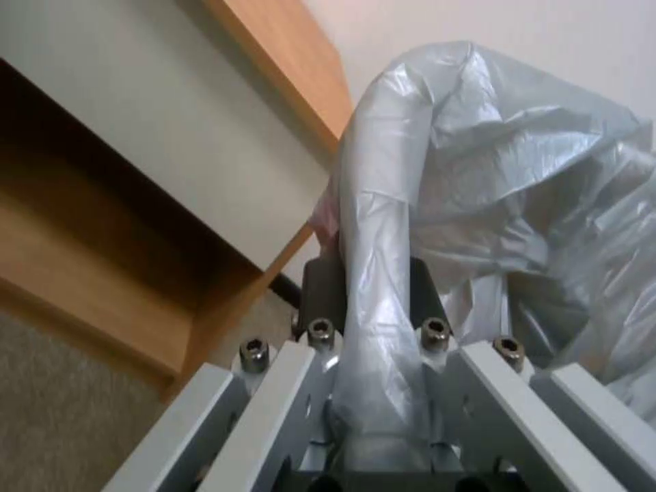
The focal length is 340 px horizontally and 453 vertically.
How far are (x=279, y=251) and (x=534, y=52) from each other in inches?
23.08

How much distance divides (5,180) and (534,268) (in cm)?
61.1

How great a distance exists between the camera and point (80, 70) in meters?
0.28

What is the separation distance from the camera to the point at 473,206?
0.15 metres

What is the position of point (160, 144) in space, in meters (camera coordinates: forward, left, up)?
(0.320, 0.162, 0.072)

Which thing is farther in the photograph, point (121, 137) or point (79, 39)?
point (121, 137)

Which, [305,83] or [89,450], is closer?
[305,83]

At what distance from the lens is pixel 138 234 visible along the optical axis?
22.36 inches

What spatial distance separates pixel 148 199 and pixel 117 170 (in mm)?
62

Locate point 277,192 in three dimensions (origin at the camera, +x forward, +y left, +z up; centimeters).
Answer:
(35.6, 5.5, 4.2)

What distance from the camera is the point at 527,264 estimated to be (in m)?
0.16

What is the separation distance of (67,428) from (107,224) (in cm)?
22.9

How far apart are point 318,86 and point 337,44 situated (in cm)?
27.5

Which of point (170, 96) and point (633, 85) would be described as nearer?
point (170, 96)

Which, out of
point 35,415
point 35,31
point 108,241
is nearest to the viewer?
point 35,31

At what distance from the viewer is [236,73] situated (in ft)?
0.96

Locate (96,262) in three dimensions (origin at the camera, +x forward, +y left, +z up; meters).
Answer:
(0.489, 0.345, -0.020)

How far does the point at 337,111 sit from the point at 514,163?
26.4 cm

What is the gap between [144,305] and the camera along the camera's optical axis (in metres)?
0.52

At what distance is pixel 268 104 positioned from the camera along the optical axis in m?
0.31

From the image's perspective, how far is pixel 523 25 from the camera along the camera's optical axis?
0.61 metres

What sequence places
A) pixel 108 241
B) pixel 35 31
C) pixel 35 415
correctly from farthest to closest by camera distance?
pixel 108 241, pixel 35 415, pixel 35 31

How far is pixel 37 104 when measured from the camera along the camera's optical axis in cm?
52.9
